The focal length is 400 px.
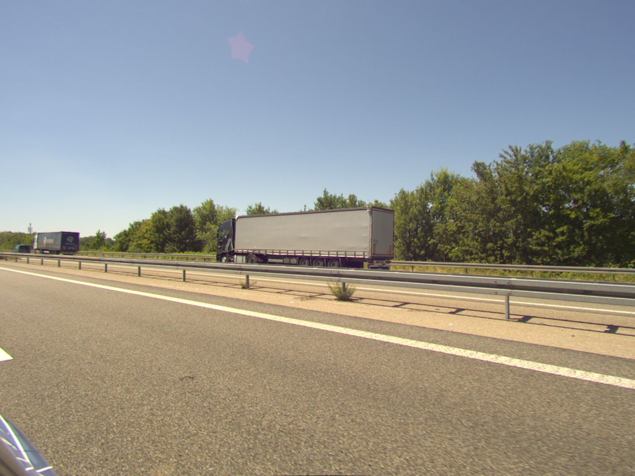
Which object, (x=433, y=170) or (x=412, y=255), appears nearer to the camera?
(x=412, y=255)

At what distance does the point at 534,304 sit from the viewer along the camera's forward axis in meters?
9.07

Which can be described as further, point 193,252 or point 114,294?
point 193,252

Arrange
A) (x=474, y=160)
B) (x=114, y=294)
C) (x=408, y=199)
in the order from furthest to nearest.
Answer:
(x=408, y=199)
(x=474, y=160)
(x=114, y=294)

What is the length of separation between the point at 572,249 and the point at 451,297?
18.9 m

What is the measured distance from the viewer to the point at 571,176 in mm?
24515

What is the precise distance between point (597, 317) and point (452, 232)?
94.0 ft

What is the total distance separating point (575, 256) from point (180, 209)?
5405cm

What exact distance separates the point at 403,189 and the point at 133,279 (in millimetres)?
23308

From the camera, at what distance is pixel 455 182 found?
32.9 metres

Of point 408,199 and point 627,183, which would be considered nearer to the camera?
point 627,183

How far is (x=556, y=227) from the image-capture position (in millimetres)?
25428

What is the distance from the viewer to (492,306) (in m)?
8.53

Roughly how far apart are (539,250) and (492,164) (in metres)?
7.15

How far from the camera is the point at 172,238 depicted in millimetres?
62056

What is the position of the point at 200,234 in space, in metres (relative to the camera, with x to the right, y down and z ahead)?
(-18.09, -0.50, 61.89)

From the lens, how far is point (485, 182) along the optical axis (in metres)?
30.5

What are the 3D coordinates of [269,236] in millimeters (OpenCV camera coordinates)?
(-3584, -139, 29792)

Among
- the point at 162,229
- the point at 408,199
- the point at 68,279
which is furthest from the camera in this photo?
the point at 162,229

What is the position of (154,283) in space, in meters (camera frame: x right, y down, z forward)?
(-5.84, 1.59, 14.38)

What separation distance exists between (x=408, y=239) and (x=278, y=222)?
1034 centimetres

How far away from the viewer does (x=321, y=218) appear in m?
26.3

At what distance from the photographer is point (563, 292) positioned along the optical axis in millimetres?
6444
